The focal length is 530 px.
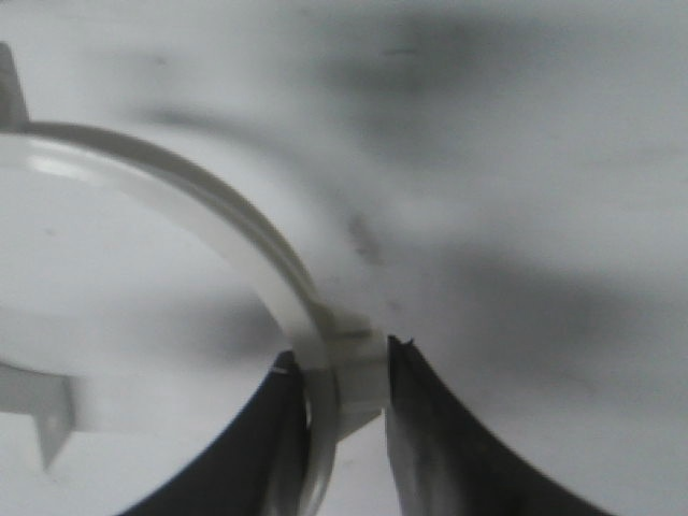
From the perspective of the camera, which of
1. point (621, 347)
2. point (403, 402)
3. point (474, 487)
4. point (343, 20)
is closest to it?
point (474, 487)

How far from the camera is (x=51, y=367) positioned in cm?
17.0

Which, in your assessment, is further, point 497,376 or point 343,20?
point 497,376

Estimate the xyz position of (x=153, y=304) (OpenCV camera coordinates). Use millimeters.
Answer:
(-58, 18, 165)

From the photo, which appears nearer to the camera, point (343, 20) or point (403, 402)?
point (403, 402)

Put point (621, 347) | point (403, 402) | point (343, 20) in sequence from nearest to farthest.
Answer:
point (403, 402) → point (343, 20) → point (621, 347)

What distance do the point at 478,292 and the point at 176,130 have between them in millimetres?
103

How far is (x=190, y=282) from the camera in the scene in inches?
6.43

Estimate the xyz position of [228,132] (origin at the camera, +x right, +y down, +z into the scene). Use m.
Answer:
(-0.032, -0.032, 0.152)

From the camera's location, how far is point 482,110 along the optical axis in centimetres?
15.2

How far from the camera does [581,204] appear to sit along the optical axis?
16.0 centimetres

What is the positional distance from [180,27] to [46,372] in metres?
0.114

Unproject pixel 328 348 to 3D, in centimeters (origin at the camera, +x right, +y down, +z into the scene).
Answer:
(-0.2, 2.1, 10.6)

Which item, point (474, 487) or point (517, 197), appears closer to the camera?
point (474, 487)

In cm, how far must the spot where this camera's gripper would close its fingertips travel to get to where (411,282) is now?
5.7

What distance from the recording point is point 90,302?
164 millimetres

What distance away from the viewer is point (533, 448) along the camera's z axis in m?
0.183

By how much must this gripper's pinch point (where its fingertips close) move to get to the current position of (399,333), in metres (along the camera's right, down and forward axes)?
(0.016, -0.004, 0.054)

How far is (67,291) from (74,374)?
28mm

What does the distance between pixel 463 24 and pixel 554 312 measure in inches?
3.61

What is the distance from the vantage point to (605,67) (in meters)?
0.150

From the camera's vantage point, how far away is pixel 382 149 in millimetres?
155

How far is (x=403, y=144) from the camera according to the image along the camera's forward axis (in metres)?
0.154

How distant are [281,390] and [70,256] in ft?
0.327

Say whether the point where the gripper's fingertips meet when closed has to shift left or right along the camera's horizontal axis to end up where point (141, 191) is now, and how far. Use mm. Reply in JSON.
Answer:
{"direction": "left", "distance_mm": 39}

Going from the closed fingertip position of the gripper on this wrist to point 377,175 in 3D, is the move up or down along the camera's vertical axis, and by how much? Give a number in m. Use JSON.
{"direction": "up", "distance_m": 0.053}
